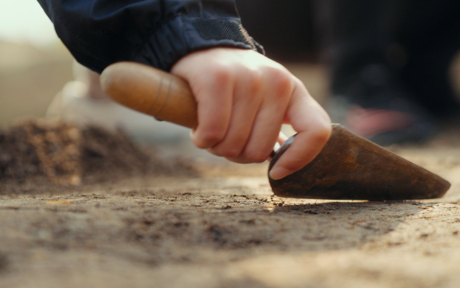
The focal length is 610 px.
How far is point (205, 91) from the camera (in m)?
0.383
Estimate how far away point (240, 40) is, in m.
0.413
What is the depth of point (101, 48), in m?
0.437
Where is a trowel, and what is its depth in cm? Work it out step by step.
Position in the image: (316, 178)
Edges: (101, 78), (437, 197)
Size in pixels = sqrt((437 - 101)**2 + (197 - 78)**2) = 356 px
True size ~ 25.4 cm
Depth = focal length * true size / size in pixels = 610 * 25.4 / 356 = 43.5 cm
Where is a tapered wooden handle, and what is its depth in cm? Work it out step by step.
Position in the image: (151, 92)
Edges: (103, 72), (196, 112)
Size in pixels = sqrt((196 - 103)**2 + (112 - 72)**2) = 101 px
True size ~ 6.4 cm
Depth = focal length * true size / size in pixels = 610 * 6.4 / 101 = 38.7 cm
